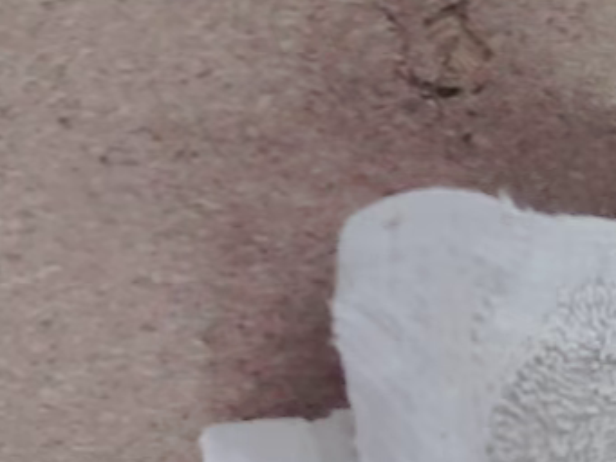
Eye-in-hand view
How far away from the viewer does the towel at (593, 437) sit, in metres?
0.134 metres
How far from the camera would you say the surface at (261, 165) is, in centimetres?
12.7 centimetres
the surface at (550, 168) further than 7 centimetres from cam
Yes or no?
Yes
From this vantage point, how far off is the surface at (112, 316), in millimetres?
128 millimetres
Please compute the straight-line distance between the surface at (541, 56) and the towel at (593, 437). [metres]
0.054 metres
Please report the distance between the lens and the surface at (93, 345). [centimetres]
12.8 centimetres
